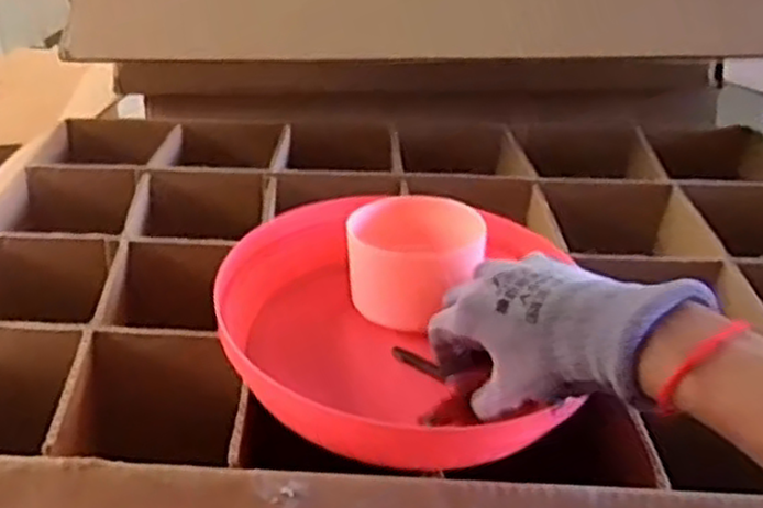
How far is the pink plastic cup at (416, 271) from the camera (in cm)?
55.7
